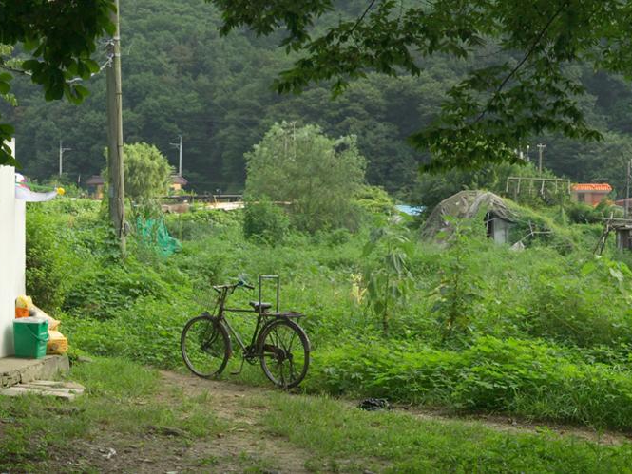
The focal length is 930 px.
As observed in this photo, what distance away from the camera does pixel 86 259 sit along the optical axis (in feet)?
53.8

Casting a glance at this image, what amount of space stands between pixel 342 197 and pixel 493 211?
6.39 m

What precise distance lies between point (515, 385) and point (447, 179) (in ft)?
102

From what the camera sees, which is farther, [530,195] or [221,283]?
[530,195]

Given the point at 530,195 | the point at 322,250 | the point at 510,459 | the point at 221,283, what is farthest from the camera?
the point at 530,195

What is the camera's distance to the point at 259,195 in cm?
3700

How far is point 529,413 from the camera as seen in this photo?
845 cm

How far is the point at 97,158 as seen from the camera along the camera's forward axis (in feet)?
200

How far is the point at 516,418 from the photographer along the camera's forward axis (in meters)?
8.45

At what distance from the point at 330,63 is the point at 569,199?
34480 mm

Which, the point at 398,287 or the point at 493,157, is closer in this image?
the point at 493,157

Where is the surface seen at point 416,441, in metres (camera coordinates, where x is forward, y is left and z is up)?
(7.09, -0.77, -1.57)

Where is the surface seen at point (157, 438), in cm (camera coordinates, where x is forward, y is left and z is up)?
(725, 122, -156)

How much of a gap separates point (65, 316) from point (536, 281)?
707cm

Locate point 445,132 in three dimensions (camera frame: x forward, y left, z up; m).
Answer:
(7.01, -0.98, 0.80)

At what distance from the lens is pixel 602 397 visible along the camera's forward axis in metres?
8.30

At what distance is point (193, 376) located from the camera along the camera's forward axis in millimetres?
10762

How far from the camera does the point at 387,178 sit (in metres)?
55.4

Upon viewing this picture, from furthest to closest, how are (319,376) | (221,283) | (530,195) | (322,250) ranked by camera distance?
(530,195) → (322,250) → (221,283) → (319,376)

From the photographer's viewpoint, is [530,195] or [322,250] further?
[530,195]

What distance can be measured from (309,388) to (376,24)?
4.22 meters

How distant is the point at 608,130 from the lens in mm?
49918

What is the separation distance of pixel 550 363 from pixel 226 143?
52862mm
